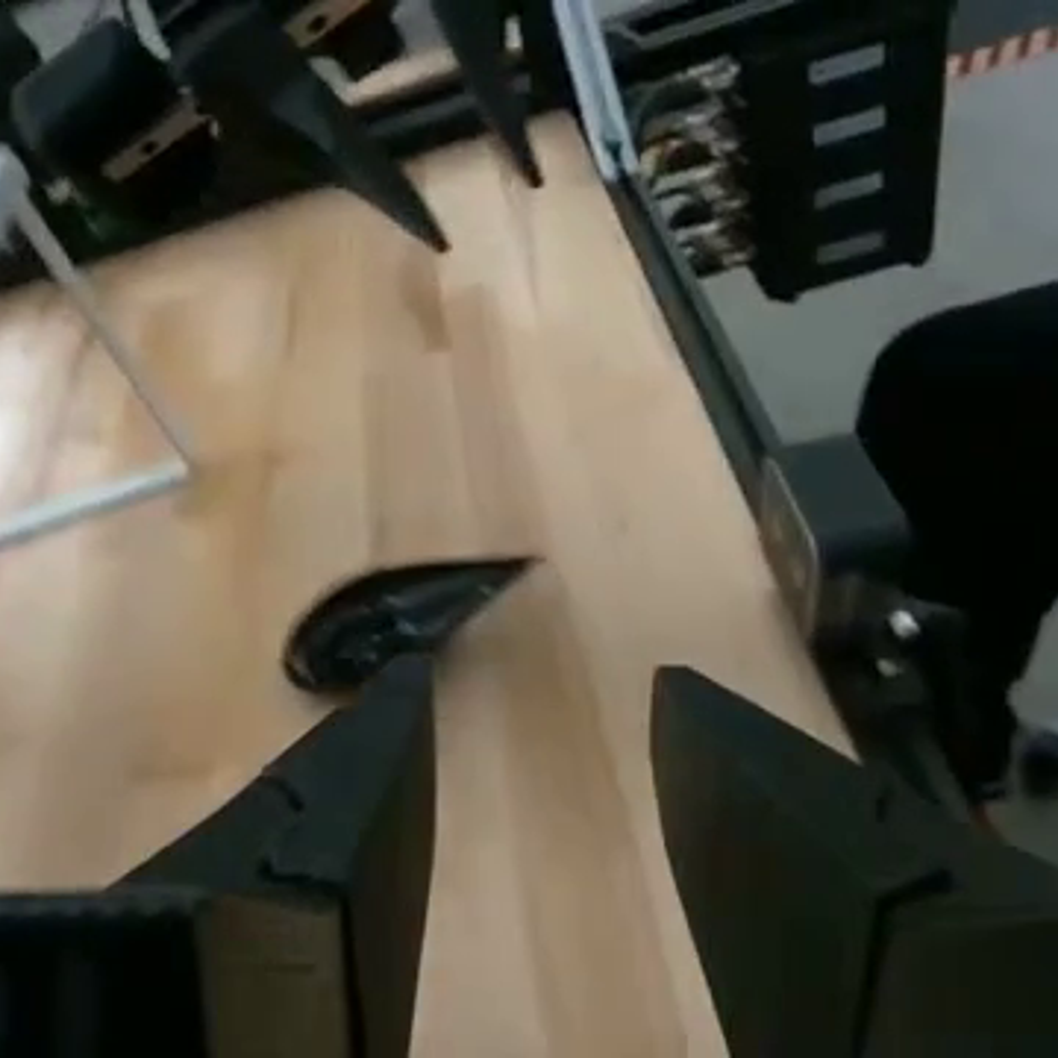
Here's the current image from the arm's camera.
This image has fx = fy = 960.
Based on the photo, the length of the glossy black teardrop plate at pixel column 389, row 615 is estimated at 9 cm.
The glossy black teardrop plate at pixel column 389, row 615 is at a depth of 33 cm.
